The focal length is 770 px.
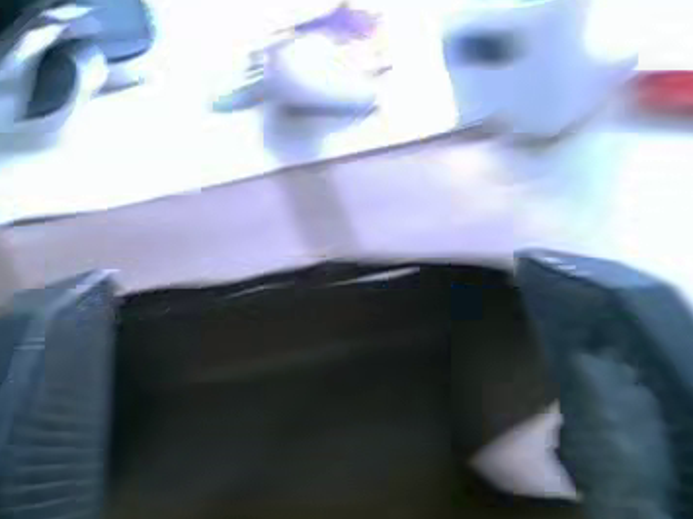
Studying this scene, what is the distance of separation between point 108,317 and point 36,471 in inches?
1.32

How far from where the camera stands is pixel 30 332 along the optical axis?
0.075 meters

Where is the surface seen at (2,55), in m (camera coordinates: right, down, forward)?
(-0.066, -0.039, 0.140)

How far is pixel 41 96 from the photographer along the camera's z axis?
22.78 inches

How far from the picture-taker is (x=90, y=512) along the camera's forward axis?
79 millimetres

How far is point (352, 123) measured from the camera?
0.492 metres

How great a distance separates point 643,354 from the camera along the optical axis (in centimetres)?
7.7

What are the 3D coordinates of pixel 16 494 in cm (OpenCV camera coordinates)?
(-2.8, 2.0, 6.3)

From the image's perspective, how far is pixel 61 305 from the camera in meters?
0.081

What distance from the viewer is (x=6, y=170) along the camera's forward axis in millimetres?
519

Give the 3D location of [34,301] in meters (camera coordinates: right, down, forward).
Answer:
(-0.034, 0.005, 0.082)

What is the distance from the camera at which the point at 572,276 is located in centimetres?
9.0

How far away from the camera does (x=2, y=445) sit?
0.062 meters
